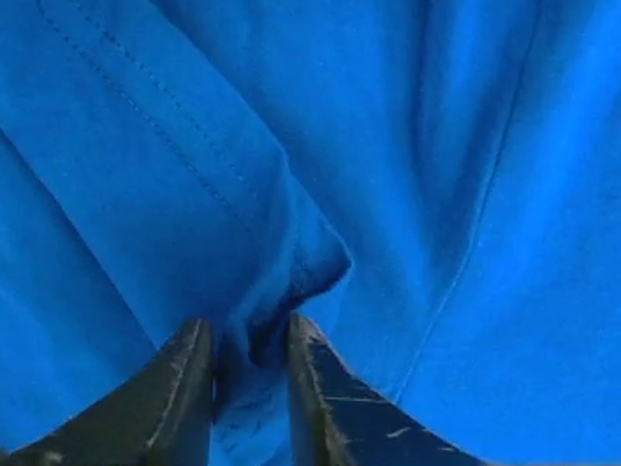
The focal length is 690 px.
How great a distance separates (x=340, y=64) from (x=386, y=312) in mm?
58

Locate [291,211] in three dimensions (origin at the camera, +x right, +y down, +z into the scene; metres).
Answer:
(-0.005, -0.005, 0.153)

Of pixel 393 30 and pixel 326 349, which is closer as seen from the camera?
pixel 326 349

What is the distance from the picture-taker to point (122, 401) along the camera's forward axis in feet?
0.308

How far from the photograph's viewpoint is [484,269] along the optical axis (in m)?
0.169

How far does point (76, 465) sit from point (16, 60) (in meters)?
0.100

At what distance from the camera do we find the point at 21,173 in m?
0.153

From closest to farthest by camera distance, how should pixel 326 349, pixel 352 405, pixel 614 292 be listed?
pixel 352 405 → pixel 326 349 → pixel 614 292

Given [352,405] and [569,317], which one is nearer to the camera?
[352,405]

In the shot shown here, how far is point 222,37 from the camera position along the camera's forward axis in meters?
0.153

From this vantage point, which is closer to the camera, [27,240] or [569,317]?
[27,240]

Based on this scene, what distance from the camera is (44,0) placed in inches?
5.53

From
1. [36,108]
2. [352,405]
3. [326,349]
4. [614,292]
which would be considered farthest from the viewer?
[614,292]

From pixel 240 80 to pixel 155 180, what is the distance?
0.030 metres

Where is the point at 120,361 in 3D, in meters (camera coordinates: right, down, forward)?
(-0.047, 0.031, 0.164)

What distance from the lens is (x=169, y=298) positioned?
0.157 metres

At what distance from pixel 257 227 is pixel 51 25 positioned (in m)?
0.062

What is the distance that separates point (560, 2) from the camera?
15.3cm

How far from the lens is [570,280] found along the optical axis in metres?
0.175

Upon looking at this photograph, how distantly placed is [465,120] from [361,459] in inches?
4.11

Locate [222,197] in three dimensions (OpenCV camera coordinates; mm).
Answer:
(-20, -8, 151)

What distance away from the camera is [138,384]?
101 mm

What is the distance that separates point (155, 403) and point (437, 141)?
97 millimetres
